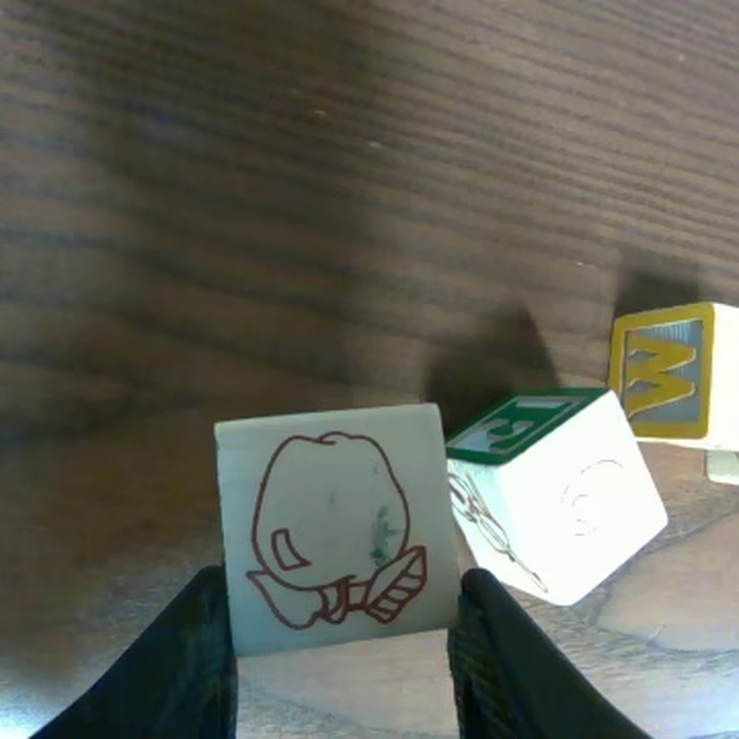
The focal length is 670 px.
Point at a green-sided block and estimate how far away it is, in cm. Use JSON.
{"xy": [512, 428], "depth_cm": 13.2}
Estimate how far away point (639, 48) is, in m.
0.17
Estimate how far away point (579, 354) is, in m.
0.16
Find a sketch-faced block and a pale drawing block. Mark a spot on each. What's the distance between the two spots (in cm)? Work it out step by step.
Sketch-faced block: at (557, 506), depth ≈ 12.1 cm
Pale drawing block: at (709, 358), depth ≈ 13.9 cm
Gap in the image plane ≈ 4.7 cm
Depth gap = 13.9 − 12.1 = 1.8 cm
Total distance = √(gap in the image plane² + depth gap²) = √(4.7² + 1.8²) = 5.0 cm
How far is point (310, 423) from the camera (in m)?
0.09
